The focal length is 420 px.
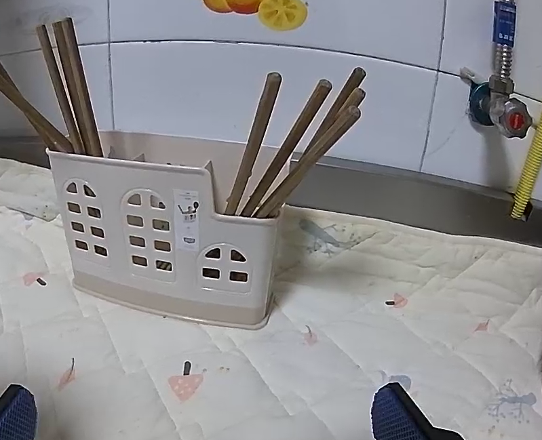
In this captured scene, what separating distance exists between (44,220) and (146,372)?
0.822 ft

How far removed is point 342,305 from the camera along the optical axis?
395 millimetres

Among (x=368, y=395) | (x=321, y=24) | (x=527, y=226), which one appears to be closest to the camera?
(x=368, y=395)

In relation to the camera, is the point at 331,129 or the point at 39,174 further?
the point at 39,174

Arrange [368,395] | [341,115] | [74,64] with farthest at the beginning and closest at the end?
[368,395], [74,64], [341,115]

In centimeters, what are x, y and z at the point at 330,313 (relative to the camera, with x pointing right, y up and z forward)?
(5.7, -8.6, 38.3)

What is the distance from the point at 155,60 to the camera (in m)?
0.397

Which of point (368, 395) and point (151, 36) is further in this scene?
point (151, 36)

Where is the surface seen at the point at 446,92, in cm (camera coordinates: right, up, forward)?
(17.9, 13.0, 38.3)

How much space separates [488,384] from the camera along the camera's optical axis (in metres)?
0.316

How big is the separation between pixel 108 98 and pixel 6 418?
403mm

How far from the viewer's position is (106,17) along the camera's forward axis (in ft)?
1.237

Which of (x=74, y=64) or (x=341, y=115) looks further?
(x=74, y=64)

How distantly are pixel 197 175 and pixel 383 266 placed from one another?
8.97 inches

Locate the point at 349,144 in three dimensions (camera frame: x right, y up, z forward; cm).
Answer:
(8.1, 7.7, 41.9)

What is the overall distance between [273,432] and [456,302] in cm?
25.0

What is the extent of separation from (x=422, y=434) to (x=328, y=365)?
248 millimetres

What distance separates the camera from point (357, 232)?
16.57 inches

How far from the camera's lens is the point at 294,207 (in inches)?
16.75

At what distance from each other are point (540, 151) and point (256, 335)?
0.352 m

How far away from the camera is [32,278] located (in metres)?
0.371

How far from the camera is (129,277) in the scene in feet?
1.134

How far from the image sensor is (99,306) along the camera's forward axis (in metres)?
0.355
